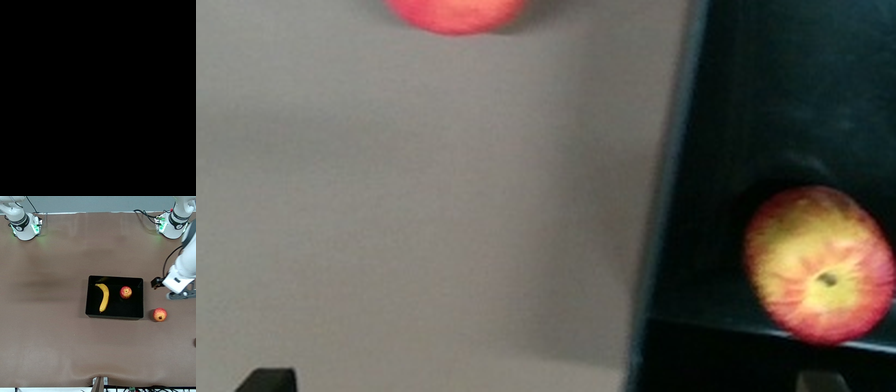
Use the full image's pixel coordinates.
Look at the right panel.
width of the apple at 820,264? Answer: 0.069m
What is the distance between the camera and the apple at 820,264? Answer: 0.403m
